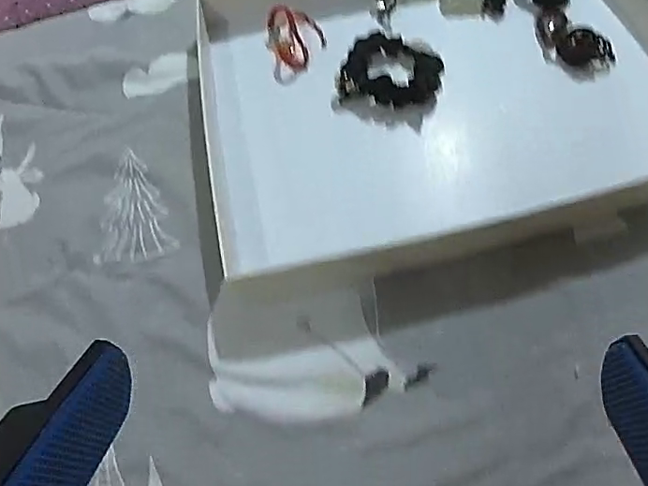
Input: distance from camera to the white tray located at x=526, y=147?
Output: Its depth is about 34.4 centimetres.
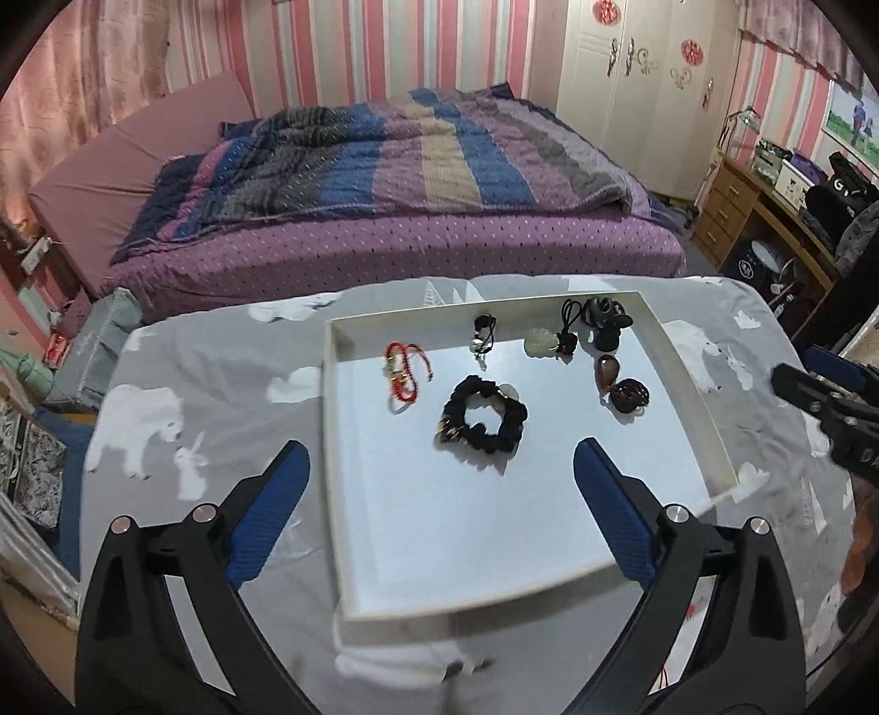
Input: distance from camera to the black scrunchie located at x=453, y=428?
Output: Its depth is about 25.2 centimetres.
